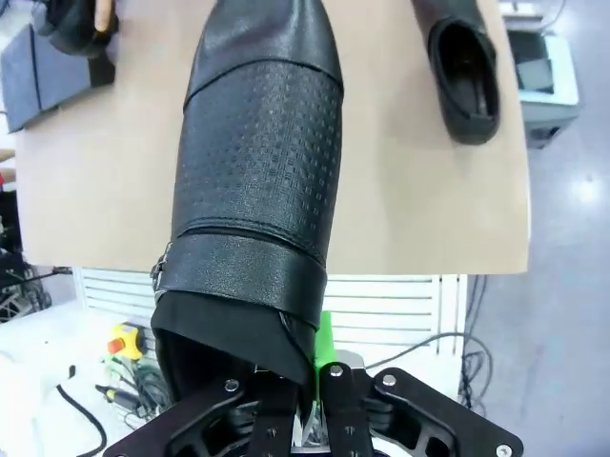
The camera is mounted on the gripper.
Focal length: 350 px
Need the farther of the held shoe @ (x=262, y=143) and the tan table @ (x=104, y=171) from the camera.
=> tan table
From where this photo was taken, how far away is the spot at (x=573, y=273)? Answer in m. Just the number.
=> 1.091
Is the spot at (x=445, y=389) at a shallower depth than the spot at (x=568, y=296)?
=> yes
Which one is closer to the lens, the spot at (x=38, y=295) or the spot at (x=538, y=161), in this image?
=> spot at (x=538, y=161)
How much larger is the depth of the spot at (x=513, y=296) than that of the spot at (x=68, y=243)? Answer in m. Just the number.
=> 0.511
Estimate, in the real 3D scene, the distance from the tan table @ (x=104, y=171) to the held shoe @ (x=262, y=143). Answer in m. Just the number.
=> 0.626
